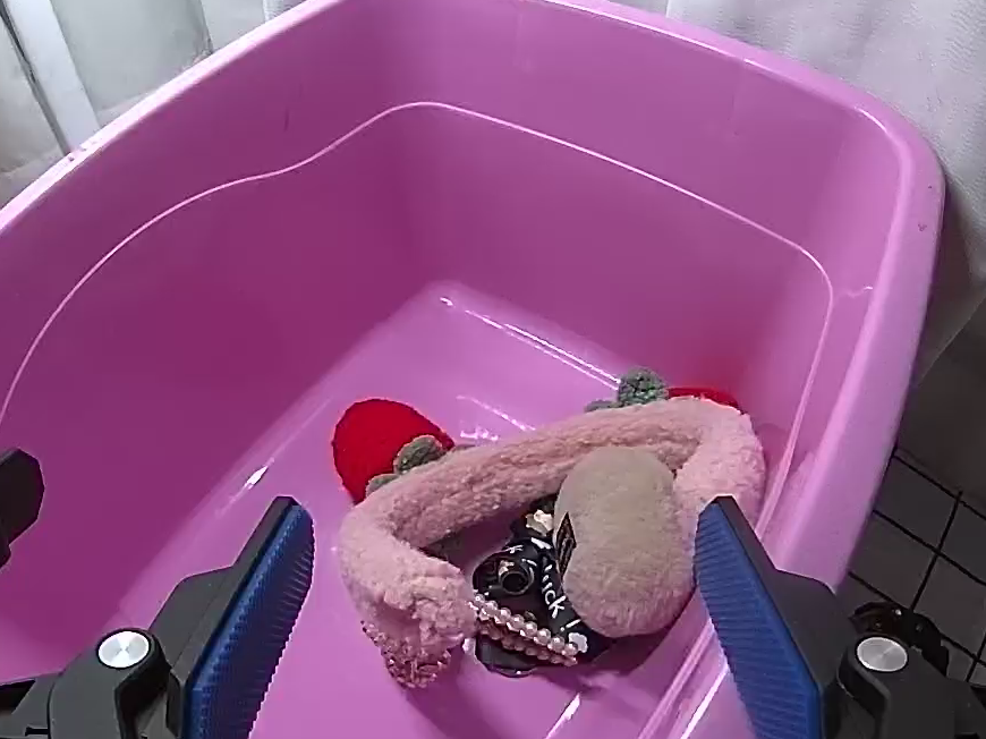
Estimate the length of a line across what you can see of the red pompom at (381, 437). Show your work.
Real size ≈ 4.6 cm
Edges: (335, 464), (421, 414)
Apparent size = sqrt((421 - 335)^2 + (464 - 414)^2) = 99 px
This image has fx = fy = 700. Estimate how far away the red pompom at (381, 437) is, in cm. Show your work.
Depth = focal length * real size / apparent size = 700 * 4.6 / 99 = 32.5 cm
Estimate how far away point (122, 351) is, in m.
0.246
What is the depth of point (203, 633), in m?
0.080
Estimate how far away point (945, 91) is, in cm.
17.1
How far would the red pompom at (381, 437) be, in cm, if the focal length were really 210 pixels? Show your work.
Depth = focal length * real size / apparent size = 210 * 4.6 / 99 = 9.8 cm
